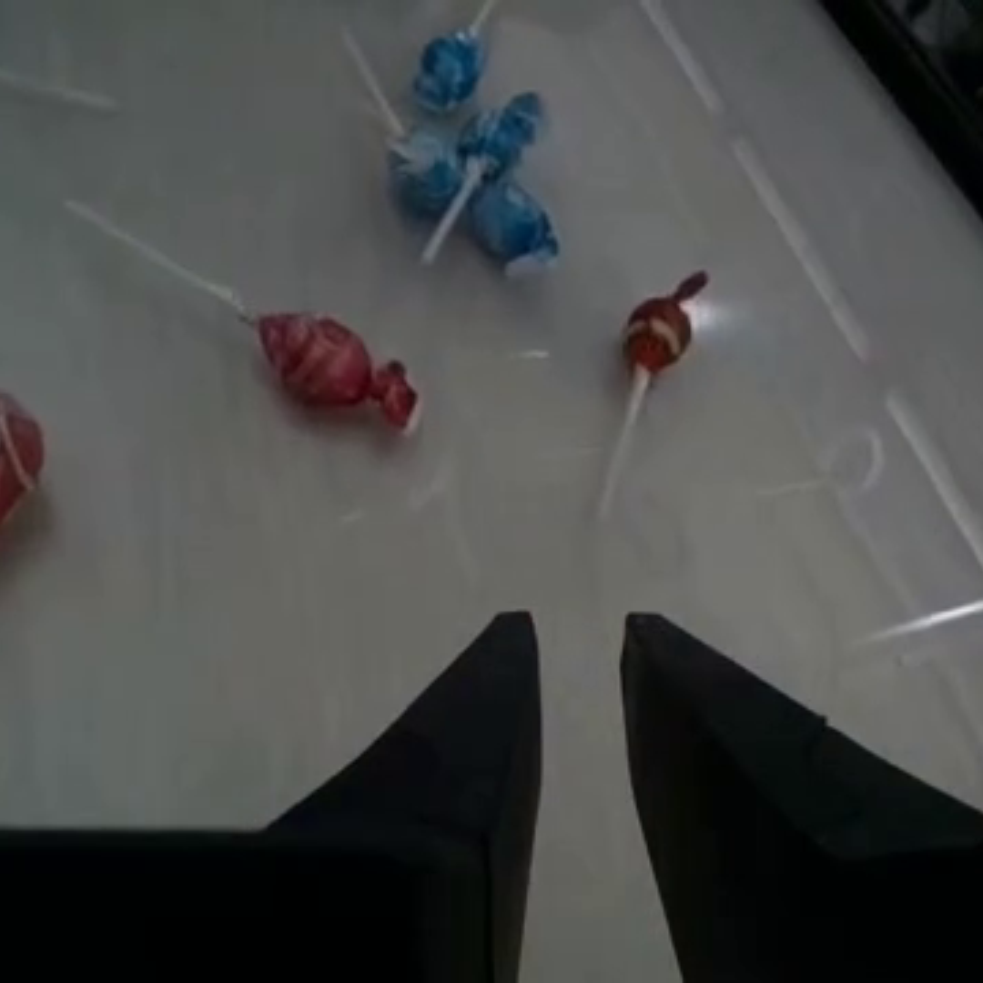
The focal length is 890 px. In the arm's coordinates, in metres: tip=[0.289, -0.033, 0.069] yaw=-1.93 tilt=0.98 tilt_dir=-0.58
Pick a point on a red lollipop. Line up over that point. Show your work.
Red lollipop: pixel (662, 326)
Spot straight below the gripper: (428, 806)
Error right in the picture ≈ 0.057 m
Error up in the picture ≈ 0.133 m
Picture right, in the arm's axes = (cos(yaw), sin(yaw)) = (cos(-1.93), sin(-1.93)) = (-0.352, -0.936)
Picture up, in the arm's axes = (-sin(yaw), cos(yaw)) = (0.936, -0.352)
Move = error right · picture right + error up · picture up = 0.057 · (-0.352, -0.936) + 0.133 · (0.936, -0.352) = (0.104, -0.100) m
New position = tip + move = (0.289, -0.033) + (0.104, -0.100) = (0.393, -0.133) m
Distance to move = √(0.104² + (-0.100)²) = 0.144 m
Already lined up (within 0.02 m)? 0.144 ≥ 0.02, so no
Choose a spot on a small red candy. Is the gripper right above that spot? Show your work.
Small red candy: pixel (315, 353)
Spot straight below the gripper: (428, 806)
Error right in the picture ≈ -0.036 m
Error up in the picture ≈ 0.094 m
Picture right, in the arm's axes = (cos(yaw), sin(yaw)) = (cos(-1.93), sin(-1.93)) = (-0.352, -0.936)
Picture up, in the arm's axes = (-sin(yaw), cos(yaw)) = (0.936, -0.352)
Move = error right · picture right + error up · picture up = -0.036 · (-0.352, -0.936) + 0.094 · (0.936, -0.352) = (0.101, 0.001) m
New position = tip + move = (0.289, -0.033) + (0.101, 0.001) = (0.390, -0.032) m
Distance to move = √(0.101² + 0.001²) = 0.101 m
Lined up (within 0.02 m)? 0.101 ≥ 0.02, so no
